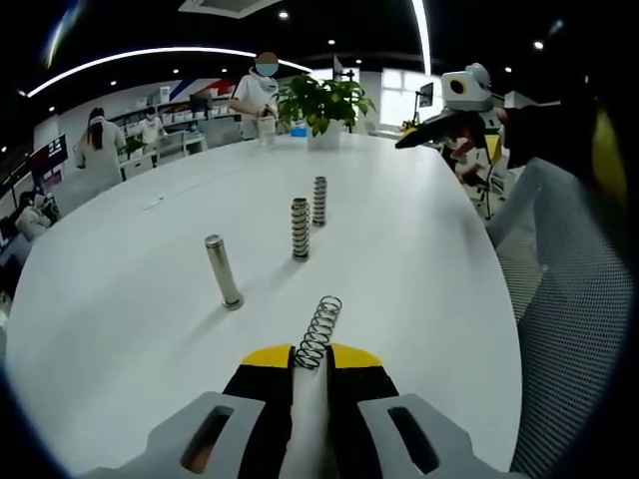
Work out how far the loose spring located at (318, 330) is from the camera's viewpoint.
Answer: ~135 mm
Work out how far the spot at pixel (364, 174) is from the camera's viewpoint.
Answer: ~468 mm
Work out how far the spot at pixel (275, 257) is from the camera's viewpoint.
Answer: ~201 mm
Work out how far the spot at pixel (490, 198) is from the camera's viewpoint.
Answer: ~2564 mm
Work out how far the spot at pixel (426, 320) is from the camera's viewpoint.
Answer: ~139 mm
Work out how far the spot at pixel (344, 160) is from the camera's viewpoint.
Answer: ~599 mm
